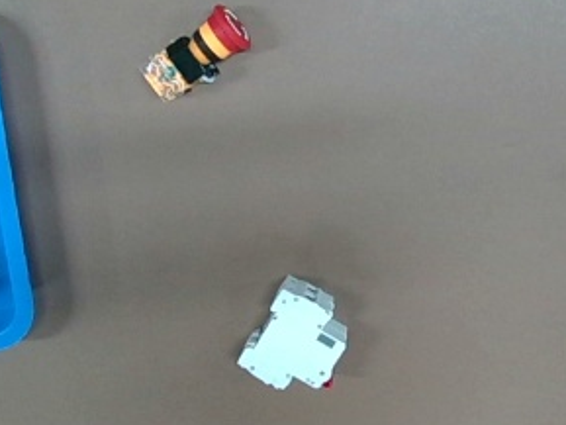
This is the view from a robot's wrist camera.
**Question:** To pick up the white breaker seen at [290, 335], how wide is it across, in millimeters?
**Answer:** 65 mm

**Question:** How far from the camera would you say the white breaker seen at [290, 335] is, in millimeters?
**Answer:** 586 mm

